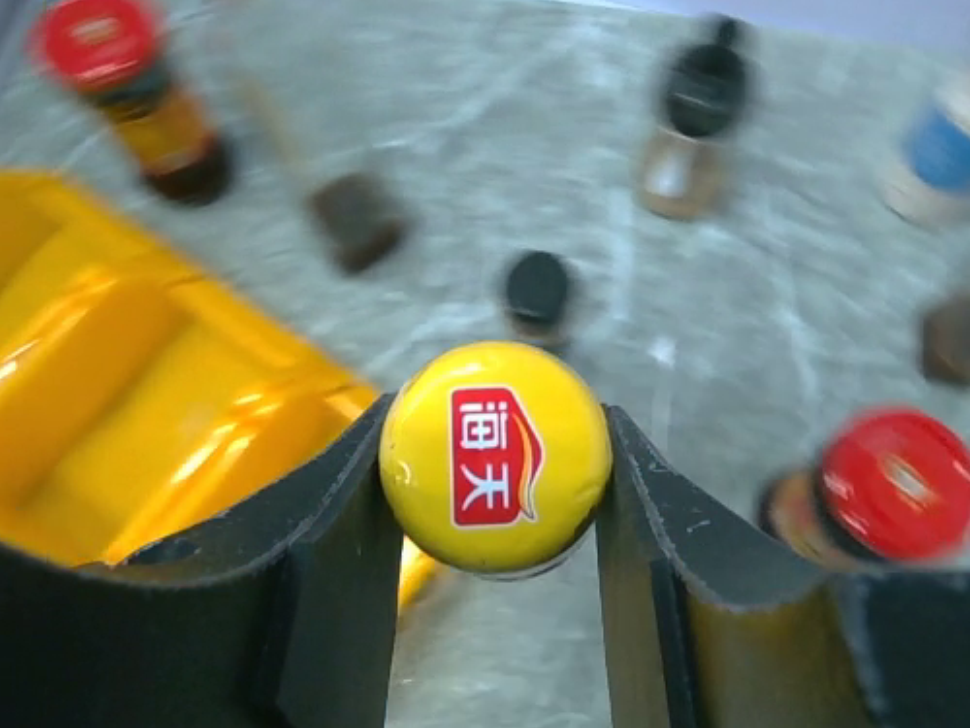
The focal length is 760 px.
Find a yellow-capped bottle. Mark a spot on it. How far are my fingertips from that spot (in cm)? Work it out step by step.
Where the fingertips would meet: at (510, 419), depth ≈ 14.9 cm
Yellow-capped bottle: at (493, 445), depth ≈ 10.4 cm
Forward = object depth - fingertip depth = 10.4 - 14.9 = -4.5 cm
Right of the fingertips ≈ -0.1 cm
Down from the fingertips ≈ -0.2 cm
Straight-line distance = √(forward² + right² + down²) = √((-4.5)² + (-0.1)² + (-0.2)²) = 4.5 cm
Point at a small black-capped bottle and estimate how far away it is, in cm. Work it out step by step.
Position in the image: (536, 284)
Edges: (502, 294), (569, 303)
Size in pixels = √((569 - 502)² + (303 - 294)²) = 68 px
Actual size ≈ 3.4 cm
Distance from the camera = focal length × actual size / size in pixels = 760 × 3.4 / 68 = 38.0 cm
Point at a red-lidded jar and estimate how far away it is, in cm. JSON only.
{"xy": [97, 41], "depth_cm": 40.8}
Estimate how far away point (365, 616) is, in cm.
9.7
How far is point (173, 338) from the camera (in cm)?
47.8
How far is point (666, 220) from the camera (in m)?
0.526
